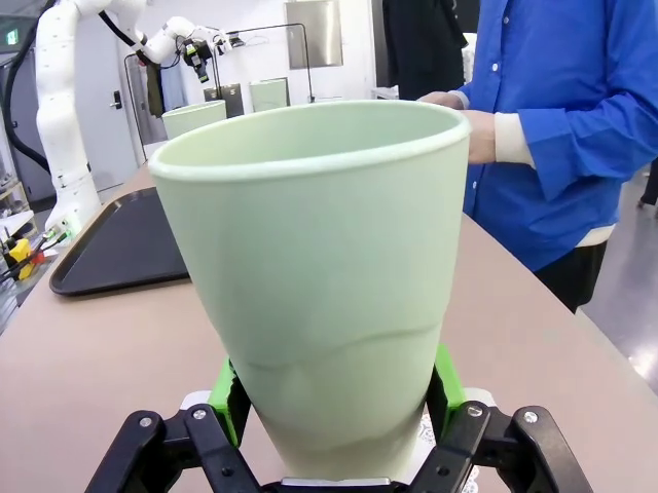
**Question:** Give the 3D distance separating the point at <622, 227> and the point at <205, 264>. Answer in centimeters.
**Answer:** ~315.8 cm

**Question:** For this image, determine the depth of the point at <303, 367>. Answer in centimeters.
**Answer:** Depth: 8.4 cm.

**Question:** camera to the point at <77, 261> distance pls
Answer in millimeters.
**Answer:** Its depth is about 435 mm.

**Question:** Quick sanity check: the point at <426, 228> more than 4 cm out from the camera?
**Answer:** yes

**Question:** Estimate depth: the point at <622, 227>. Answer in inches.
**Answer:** 89.0 in from the camera.

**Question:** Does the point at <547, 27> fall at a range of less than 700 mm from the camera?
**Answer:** yes

